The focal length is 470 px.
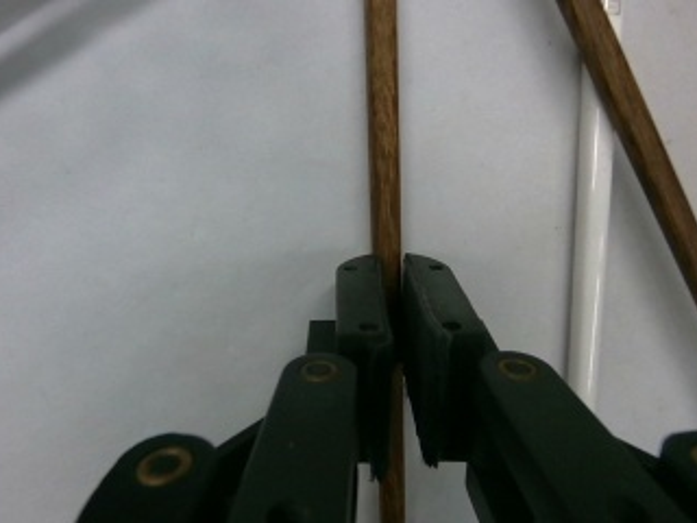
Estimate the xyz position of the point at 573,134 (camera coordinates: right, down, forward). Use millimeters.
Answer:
(55, -31, 114)

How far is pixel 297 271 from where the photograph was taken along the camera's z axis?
11.1 centimetres

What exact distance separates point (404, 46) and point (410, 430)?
8.7 cm

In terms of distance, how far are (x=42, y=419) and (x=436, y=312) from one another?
0.307ft

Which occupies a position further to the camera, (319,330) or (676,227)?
(676,227)

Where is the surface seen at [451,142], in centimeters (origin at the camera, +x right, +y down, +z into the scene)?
(2.5, -2.8, 11.2)

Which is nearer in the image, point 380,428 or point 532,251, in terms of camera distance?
point 380,428

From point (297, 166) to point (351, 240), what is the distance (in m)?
0.021

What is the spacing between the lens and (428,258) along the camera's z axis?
0.351 feet

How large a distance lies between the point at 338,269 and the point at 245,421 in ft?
0.139

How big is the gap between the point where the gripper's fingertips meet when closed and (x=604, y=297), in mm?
53

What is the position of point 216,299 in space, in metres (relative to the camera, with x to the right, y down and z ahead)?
(-0.030, 0.009, 0.109)

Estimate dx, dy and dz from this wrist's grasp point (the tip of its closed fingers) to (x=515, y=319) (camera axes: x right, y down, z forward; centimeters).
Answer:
(3.0, 0.6, 0.1)

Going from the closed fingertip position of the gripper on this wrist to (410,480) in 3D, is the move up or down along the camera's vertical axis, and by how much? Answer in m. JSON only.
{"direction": "down", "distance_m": 0.042}

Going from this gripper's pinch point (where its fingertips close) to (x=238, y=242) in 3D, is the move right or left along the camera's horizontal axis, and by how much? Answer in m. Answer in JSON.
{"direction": "left", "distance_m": 0.035}

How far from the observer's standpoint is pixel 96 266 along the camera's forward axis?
10.7 centimetres

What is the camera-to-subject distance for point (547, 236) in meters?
0.114

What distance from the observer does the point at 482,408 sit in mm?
65

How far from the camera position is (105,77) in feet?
0.349

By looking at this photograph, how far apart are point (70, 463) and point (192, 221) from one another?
6.2 centimetres

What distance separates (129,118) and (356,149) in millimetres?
52

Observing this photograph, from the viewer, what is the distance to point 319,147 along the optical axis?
11.0cm

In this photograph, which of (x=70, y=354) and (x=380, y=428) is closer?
(x=380, y=428)

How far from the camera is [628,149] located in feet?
0.374

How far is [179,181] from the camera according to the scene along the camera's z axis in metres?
0.108
